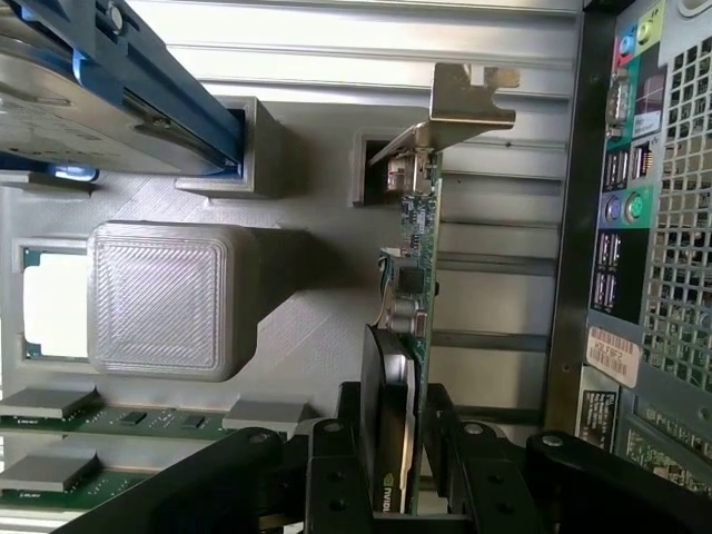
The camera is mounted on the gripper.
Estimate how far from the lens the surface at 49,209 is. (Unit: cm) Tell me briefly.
Around 21.7 cm.
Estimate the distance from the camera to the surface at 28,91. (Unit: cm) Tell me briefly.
I'd estimate 9.7 cm.
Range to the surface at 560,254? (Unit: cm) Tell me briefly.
The camera is 20.4 cm from the surface at 560,254.
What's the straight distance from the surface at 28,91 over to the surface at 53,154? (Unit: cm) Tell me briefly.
9.0 cm
